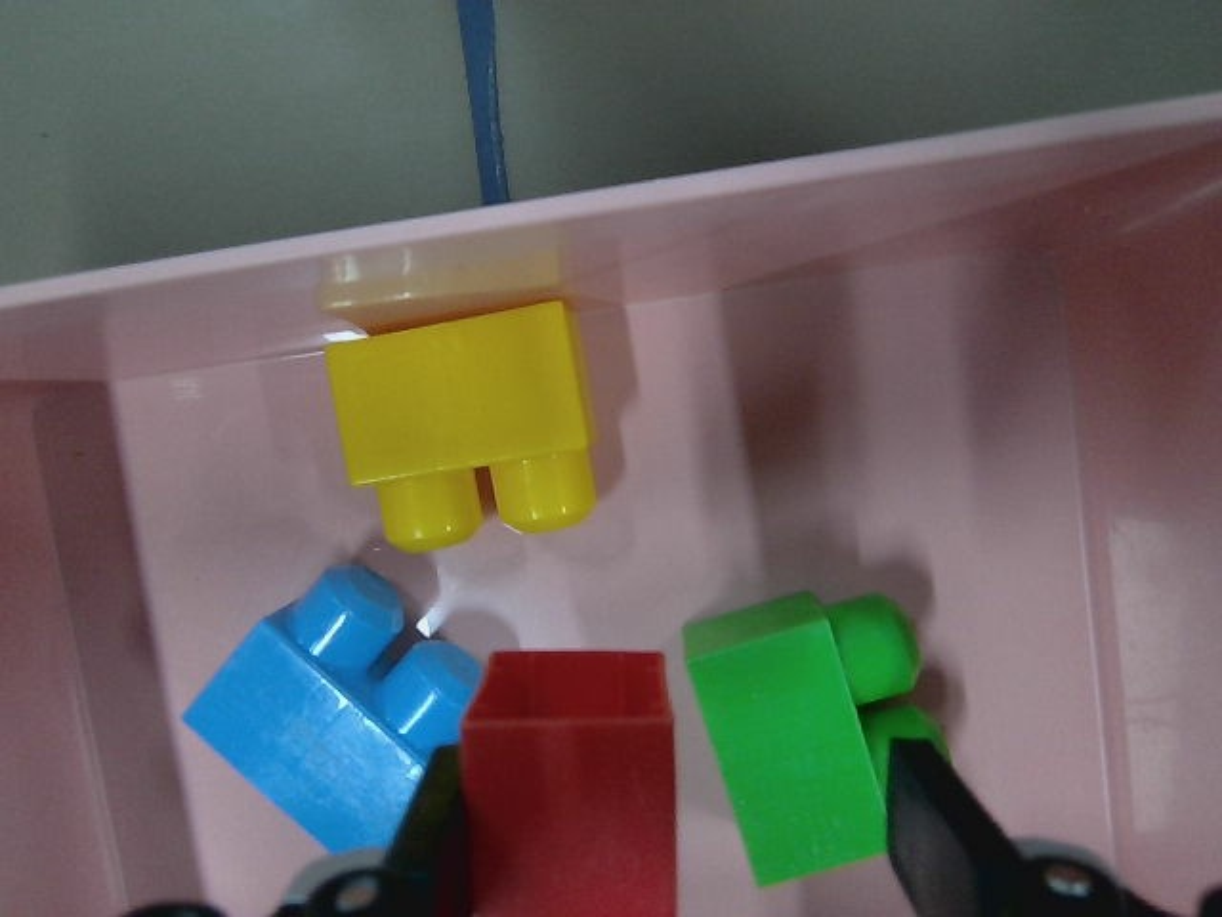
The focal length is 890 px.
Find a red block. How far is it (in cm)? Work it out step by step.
Position in the image: (566, 730)
Edges: (463, 784), (674, 784)
Size in the image = 674 − 463 = 211 px
Real size ≈ 3.4 cm
Depth = focal length × real size ÷ size in the image = 890 × 3.4 ÷ 211 = 14.3 cm
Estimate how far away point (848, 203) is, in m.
0.167
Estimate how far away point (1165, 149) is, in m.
0.157
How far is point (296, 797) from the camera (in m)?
0.240
